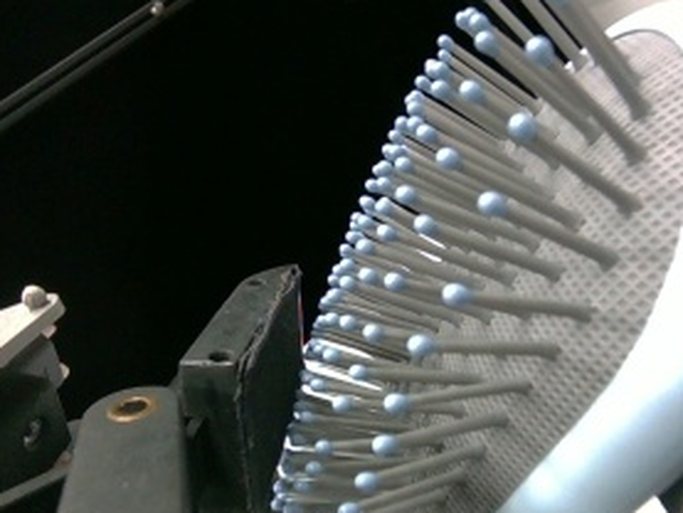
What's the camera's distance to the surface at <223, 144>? 122.9 centimeters
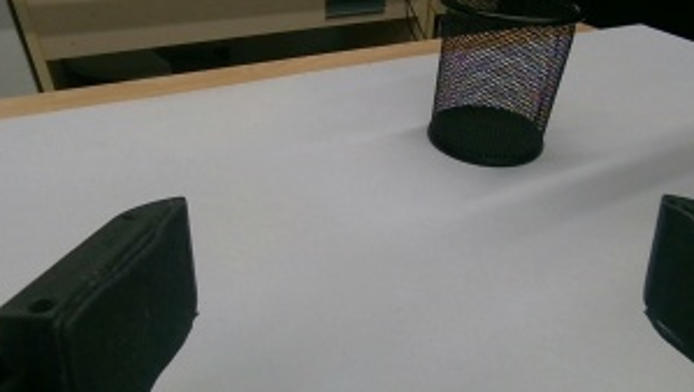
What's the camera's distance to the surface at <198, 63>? 179.7 centimeters
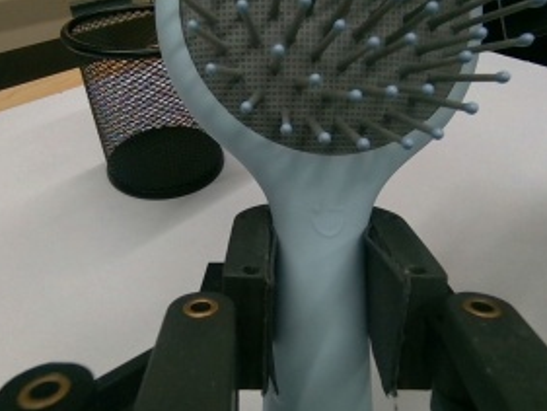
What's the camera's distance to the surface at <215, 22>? 8.1 centimeters
